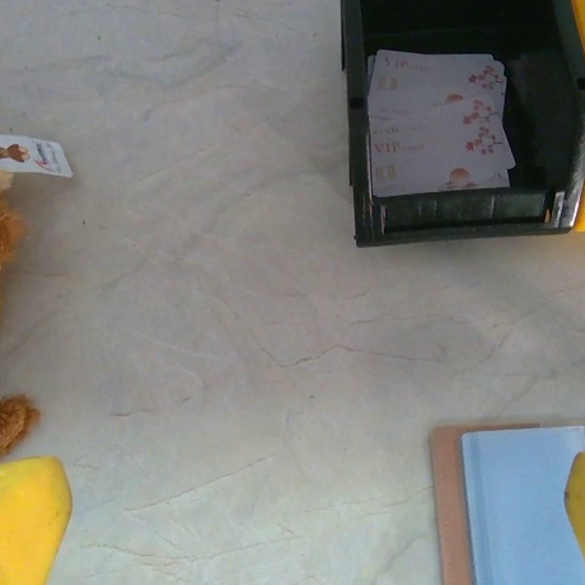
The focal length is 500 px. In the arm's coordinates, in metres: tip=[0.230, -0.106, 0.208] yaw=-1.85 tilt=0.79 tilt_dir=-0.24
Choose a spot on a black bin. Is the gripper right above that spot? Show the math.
Black bin: pixel (524, 24)
Where the gripper would land: (330, 470)
Error right in the picture ≈ 0.120 m
Error up in the picture ≈ 0.247 m
Picture right, in the arm's axes = (cos(yaw), sin(yaw)) = (cos(-1.85), sin(-1.85)) = (-0.276, -0.961)
Picture up, in the arm's axes = (-sin(yaw), cos(yaw)) = (0.961, -0.276)
Move = error right * picture right + error up * picture up = 0.120 * (-0.276, -0.961) + 0.247 * (0.961, -0.276) = (0.204, -0.183) m
Target = tip + move = (0.230, -0.106) + (0.204, -0.183) = (0.434, -0.289) m
Length of the move = sqrt(0.204^2 + (-0.183)^2) = 0.274 m
Lined up (within 0.02 m)? 0.274 >= 0.02, so no
